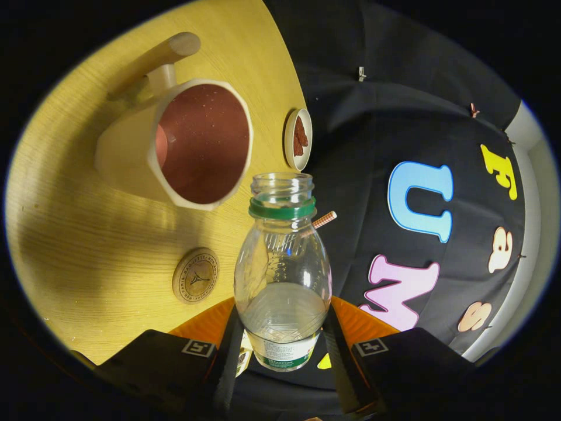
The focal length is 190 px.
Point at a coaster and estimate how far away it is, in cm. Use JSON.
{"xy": [196, 275], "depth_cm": 22.4}
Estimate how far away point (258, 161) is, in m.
0.35
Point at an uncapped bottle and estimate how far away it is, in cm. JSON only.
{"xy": [282, 275], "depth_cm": 9.1}
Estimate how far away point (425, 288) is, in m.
0.54
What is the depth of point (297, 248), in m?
0.09
